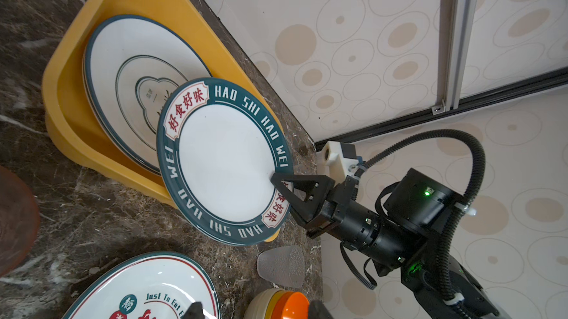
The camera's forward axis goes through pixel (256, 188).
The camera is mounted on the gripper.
[request] Give the vector from the gripper fingertips to the greyish cup in inches, in the camera frame with x forward, y left, z up.
[reply] [12.1, -2.0, -3.0]
